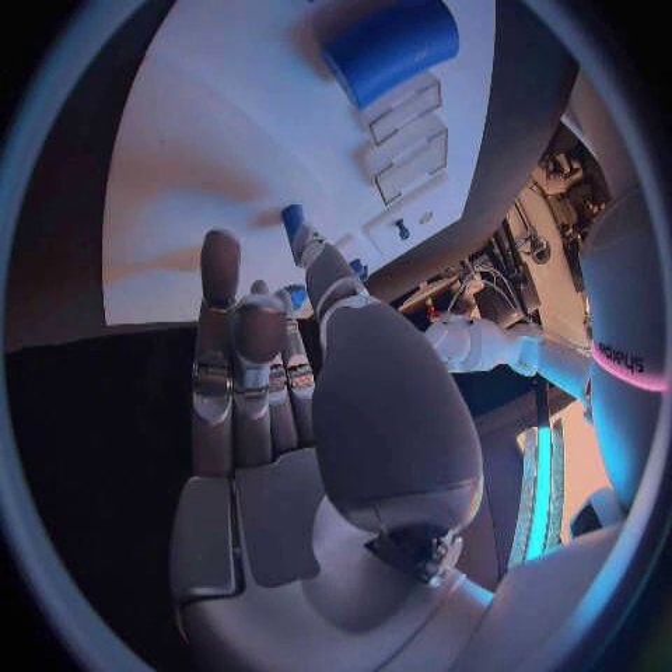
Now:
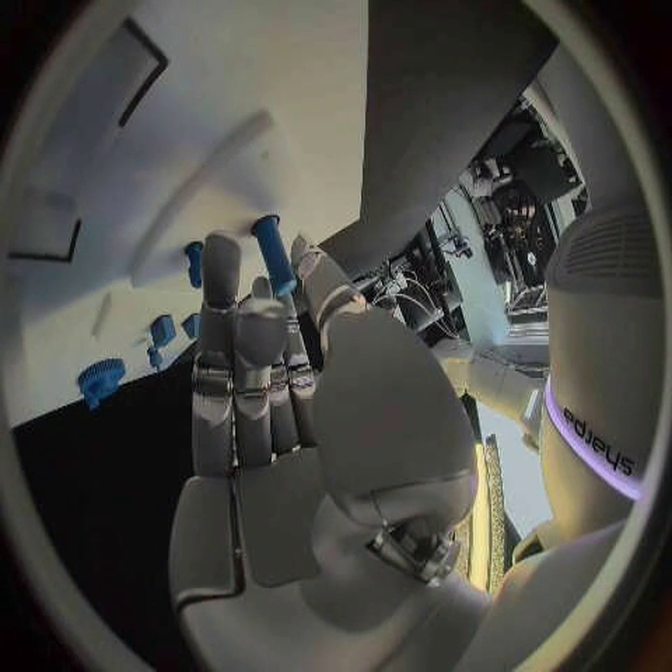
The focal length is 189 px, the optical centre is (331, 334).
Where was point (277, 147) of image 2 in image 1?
[442, 183]
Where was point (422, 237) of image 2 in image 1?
[500, 236]
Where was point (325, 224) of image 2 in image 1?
[444, 220]
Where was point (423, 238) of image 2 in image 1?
[501, 238]
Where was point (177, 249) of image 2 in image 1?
[393, 219]
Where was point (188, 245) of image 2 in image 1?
[397, 218]
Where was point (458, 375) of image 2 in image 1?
[529, 356]
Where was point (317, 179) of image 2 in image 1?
[449, 196]
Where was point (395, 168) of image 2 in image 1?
[483, 188]
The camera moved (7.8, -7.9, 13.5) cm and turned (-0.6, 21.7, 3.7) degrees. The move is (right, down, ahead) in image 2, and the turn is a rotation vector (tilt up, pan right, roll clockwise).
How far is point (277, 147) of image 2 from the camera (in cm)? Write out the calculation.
Match in image 1: (442, 183)
Lens distortion: too large to triangulate
Estimated depth ≈ 7.7 cm
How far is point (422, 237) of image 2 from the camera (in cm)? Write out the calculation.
Match in image 1: (500, 236)
Lens distortion: too large to triangulate
Estimated depth ≈ 49.2 cm
